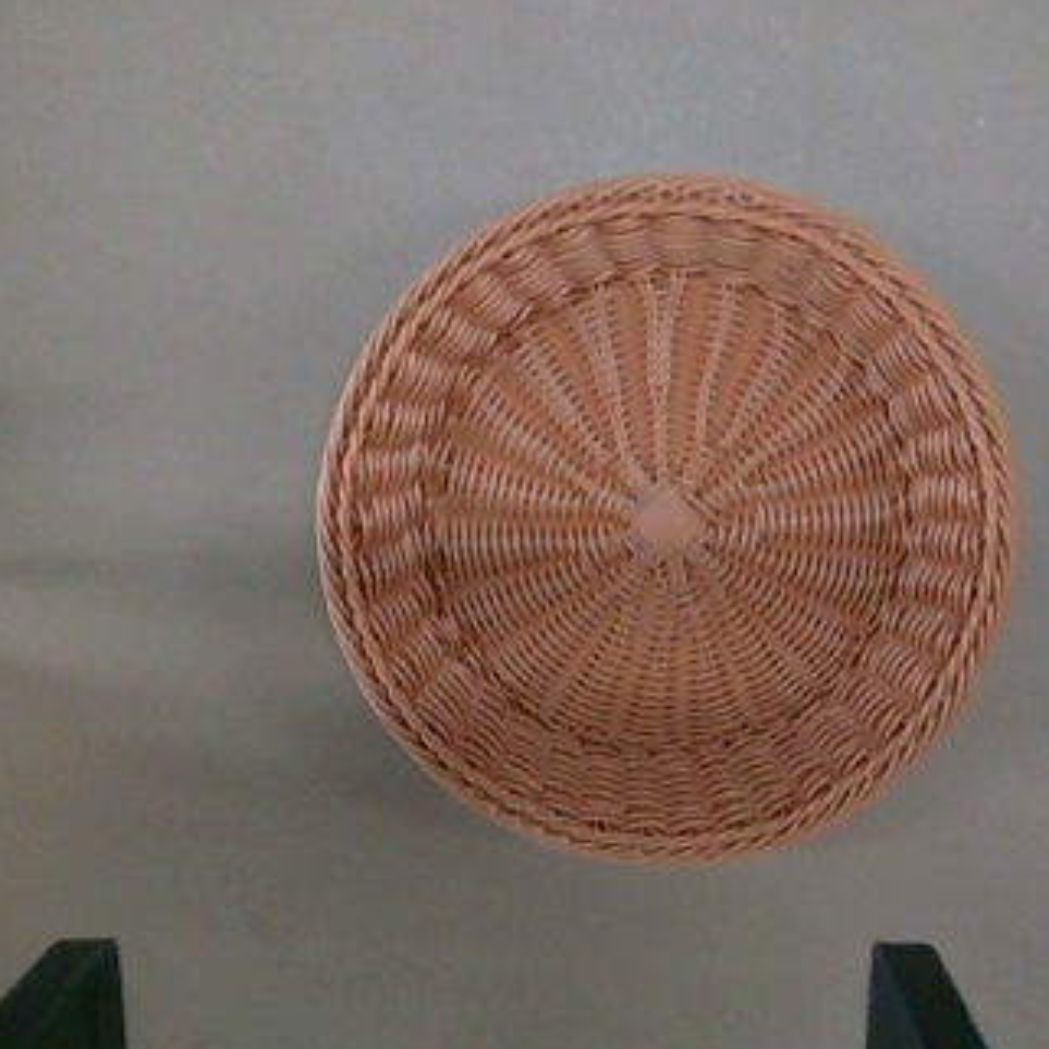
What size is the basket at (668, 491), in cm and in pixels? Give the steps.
Physical size ≈ 29.0 cm
Edges: (318, 519), (1011, 519)
Size in the image = 1011 − 318 = 693 px
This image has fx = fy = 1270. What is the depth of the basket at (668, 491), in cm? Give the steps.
Distance from the camera = focal length × physical size / size in the image = 1270 × 29.0 / 693 = 53.1 cm
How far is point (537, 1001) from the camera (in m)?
0.64
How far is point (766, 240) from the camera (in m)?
0.52
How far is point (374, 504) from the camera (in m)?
0.55
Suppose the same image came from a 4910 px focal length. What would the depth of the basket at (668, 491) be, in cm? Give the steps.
Distance from the camera = focal length × physical size / size in the image = 4910 × 29.0 / 693 = 205.5 cm
